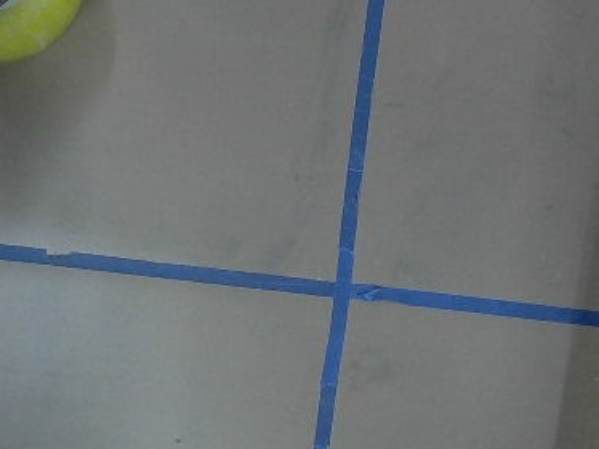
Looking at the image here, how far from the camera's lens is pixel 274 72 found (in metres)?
0.468

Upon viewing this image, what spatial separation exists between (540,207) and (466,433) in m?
0.153

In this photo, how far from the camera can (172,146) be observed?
0.467 metres

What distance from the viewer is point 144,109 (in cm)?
46.6

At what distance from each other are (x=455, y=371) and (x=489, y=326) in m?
0.036

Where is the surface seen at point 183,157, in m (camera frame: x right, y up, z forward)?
(-0.074, 0.042, 0.468)

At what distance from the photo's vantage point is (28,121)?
46.3 centimetres

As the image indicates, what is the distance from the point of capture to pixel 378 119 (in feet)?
1.547

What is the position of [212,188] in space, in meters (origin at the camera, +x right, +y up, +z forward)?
(-0.056, 0.023, 0.469)

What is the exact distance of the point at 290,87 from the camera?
1.537ft

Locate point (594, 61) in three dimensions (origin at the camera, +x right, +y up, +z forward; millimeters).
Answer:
(184, 101, 476)

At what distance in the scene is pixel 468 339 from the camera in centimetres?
47.9

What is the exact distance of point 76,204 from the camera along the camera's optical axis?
466mm

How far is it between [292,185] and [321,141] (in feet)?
0.107

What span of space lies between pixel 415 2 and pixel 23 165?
267 mm

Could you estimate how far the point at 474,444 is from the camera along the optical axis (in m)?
0.482

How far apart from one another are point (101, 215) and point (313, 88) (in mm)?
156

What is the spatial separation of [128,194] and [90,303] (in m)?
0.074
